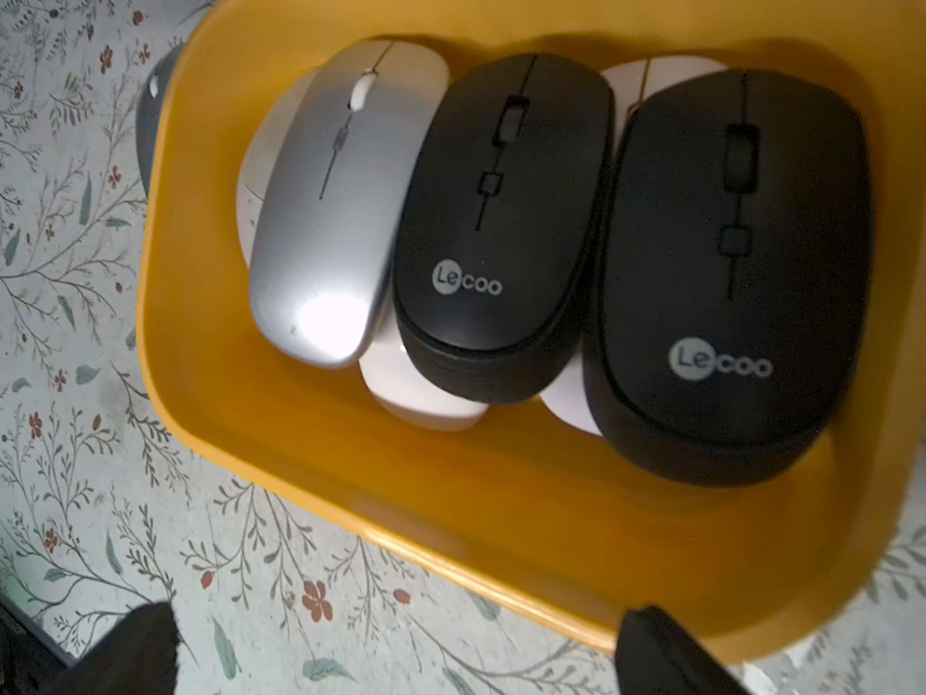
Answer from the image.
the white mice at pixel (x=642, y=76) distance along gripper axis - 4.5 in
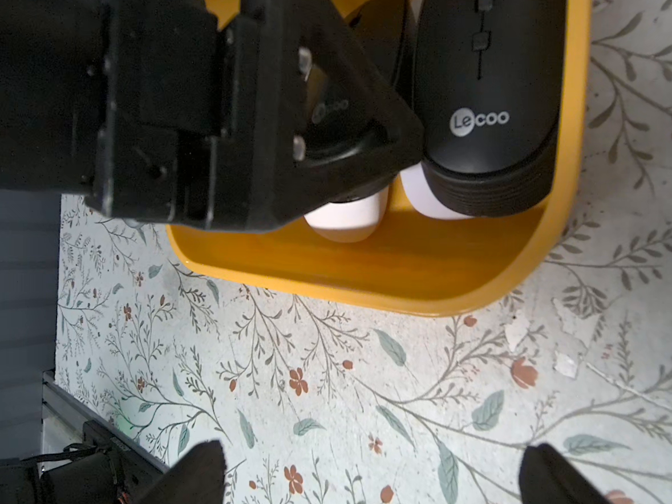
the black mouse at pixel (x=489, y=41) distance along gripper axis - 3.6 in
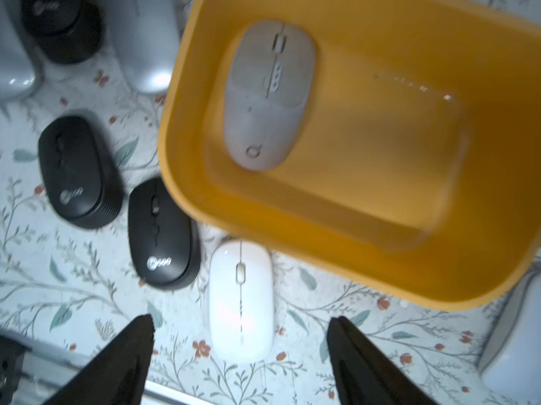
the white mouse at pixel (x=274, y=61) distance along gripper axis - 5.0 in
